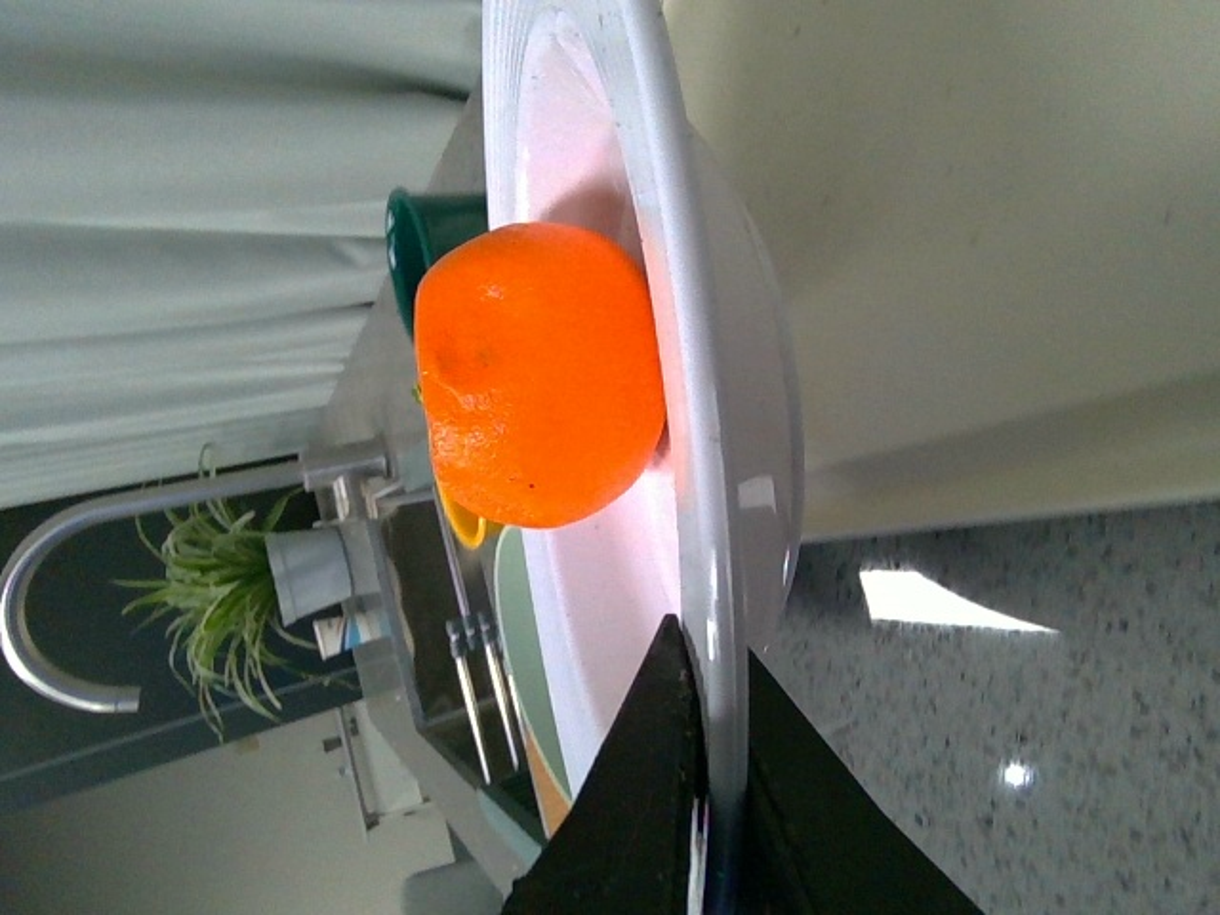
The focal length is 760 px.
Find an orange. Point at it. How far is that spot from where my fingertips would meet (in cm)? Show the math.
Where the fingertips would meet: at (670, 637), depth ≈ 10.0 cm
Orange: at (536, 334), depth ≈ 13.0 cm
Forward = object depth − fingertip depth = 13.0 − 10.0 = 3.0 cm
Right of the fingertips ≈ -2.1 cm
Down from the fingertips ≈ -4.5 cm
Straight-line distance = √(forward² + right² + down²) = √(3.0² + (-2.1)² + (-4.5)²) = 5.8 cm
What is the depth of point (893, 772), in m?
0.233
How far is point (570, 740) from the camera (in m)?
0.207
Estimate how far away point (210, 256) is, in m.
0.575
